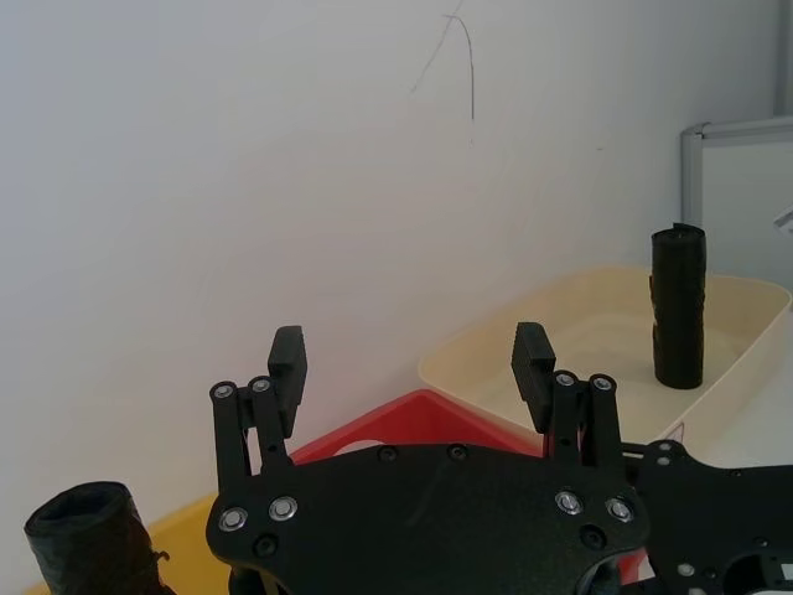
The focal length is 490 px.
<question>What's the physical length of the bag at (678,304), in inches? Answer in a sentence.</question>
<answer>The object referred to as the bag at (678,304) is roughly 7 in long.</answer>
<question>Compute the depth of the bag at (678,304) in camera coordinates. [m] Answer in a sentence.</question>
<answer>In this image, the depth of the bag at (678,304) is roughly 0.47 m.</answer>
